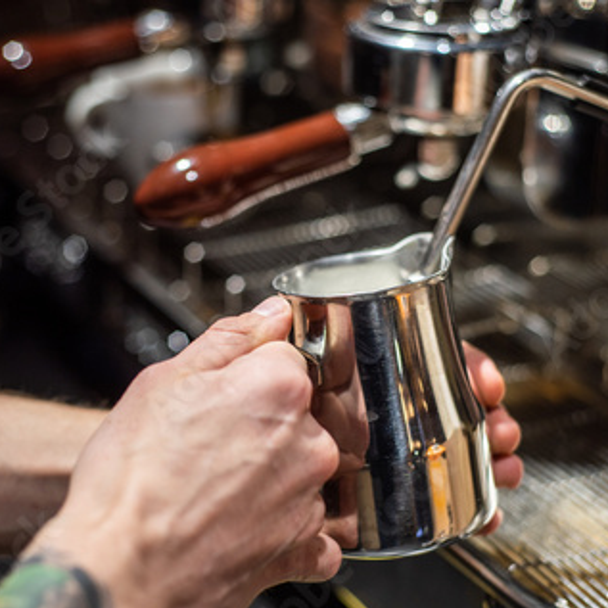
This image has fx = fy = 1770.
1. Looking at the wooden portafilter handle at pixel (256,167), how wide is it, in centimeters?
Roughly 2.8 centimetres.
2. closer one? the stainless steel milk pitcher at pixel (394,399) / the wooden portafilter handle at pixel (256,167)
Looks like the stainless steel milk pitcher.
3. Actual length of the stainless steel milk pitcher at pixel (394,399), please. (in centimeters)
I'd say 11.3 centimetres.
